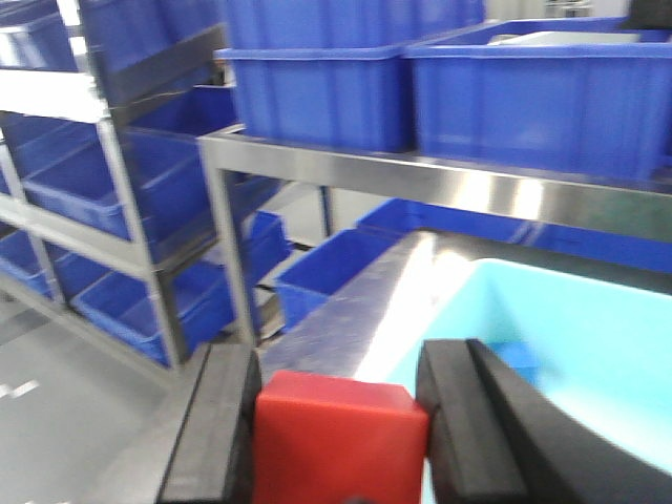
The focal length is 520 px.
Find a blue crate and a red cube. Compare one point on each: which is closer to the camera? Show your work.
Blue crate: at (347, 99), depth: about 83.4 cm
Red cube: at (337, 440), depth: about 9.7 cm
Depths: 9.7 < 83.4
Closer: red cube
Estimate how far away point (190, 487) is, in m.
0.072
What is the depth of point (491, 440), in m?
0.082
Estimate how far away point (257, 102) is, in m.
0.948
